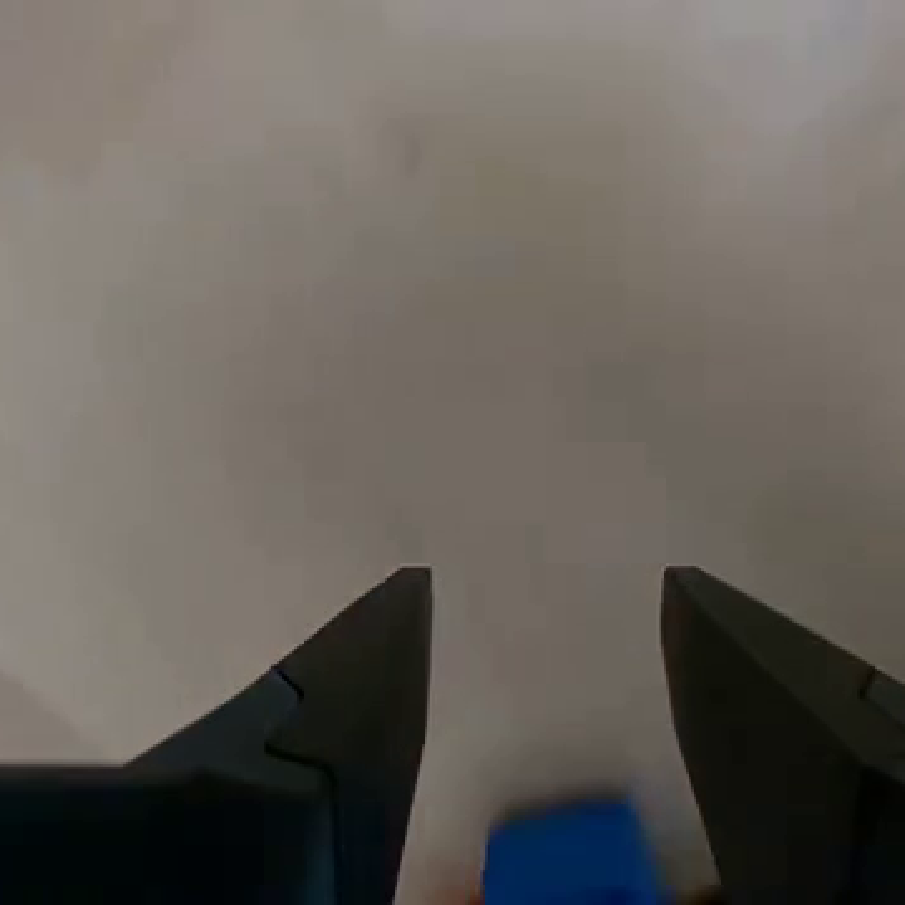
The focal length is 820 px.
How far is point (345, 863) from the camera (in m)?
0.065
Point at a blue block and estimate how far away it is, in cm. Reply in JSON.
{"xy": [569, 853], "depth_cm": 16.0}
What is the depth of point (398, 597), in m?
0.095
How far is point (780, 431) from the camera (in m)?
0.136
